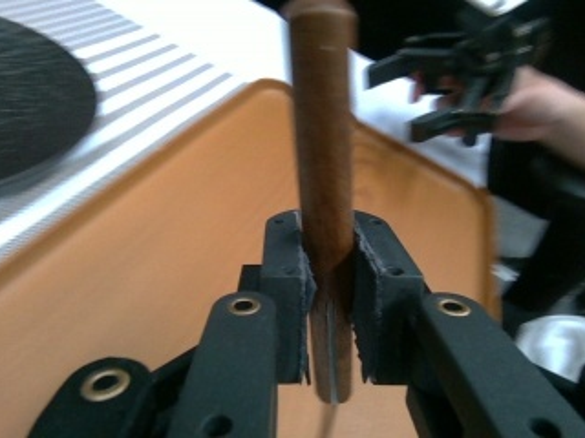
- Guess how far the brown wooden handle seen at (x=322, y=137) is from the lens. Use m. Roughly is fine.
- I'd say 0.08 meters.
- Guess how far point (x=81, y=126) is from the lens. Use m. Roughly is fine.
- I'd say 0.26 meters.
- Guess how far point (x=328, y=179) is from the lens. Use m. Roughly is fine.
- I'd say 0.08 meters.
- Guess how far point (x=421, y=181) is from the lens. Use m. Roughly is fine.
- I'd say 0.39 meters.
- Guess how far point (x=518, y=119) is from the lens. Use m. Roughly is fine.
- I'd say 0.41 meters.
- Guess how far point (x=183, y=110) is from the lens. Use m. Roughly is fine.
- I'd say 0.35 meters.
